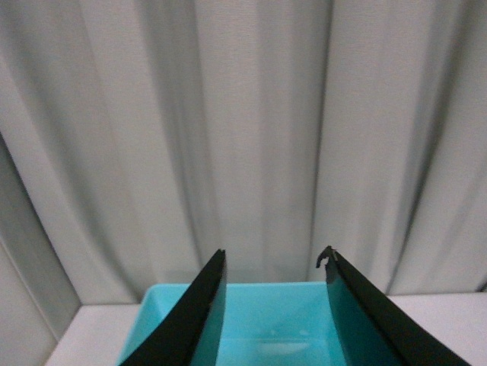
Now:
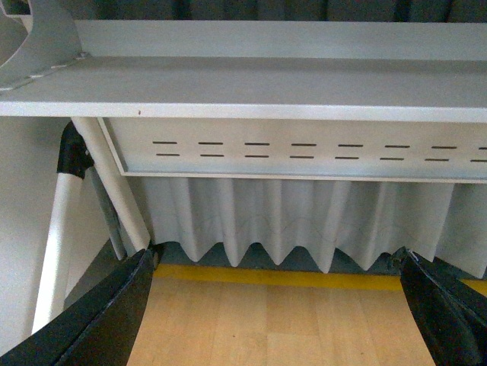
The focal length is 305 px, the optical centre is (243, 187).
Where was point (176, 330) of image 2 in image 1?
out of view
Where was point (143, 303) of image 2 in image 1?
on the gripper
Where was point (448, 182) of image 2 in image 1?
out of view
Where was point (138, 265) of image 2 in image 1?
on the gripper
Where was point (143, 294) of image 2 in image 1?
on the gripper
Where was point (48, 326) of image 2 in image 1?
on the gripper
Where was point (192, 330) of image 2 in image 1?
out of view
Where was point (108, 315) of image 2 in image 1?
on the gripper
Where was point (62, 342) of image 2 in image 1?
on the gripper
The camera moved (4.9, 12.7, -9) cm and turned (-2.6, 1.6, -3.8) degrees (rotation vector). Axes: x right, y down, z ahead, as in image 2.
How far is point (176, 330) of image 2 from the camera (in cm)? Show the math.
In image 1: out of view, so can't triangulate
Estimated depth ≈ 68.7 cm
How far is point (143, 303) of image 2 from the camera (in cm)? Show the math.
In image 1: it moves with the camera, so can't triangulate
Estimated depth ≈ 9.2 cm
